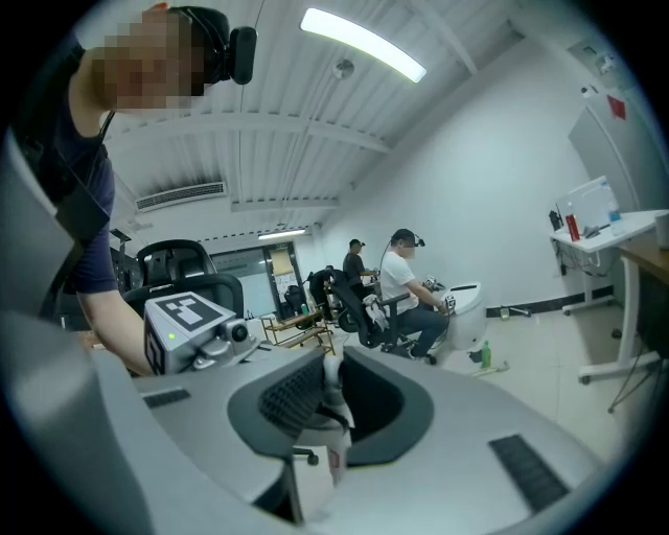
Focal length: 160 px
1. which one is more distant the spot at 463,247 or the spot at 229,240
spot at 229,240
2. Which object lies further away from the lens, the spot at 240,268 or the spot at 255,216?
spot at 240,268
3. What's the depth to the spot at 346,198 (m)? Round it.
3.4
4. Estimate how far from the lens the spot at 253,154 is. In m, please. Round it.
1.8
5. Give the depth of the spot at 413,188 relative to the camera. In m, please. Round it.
2.0
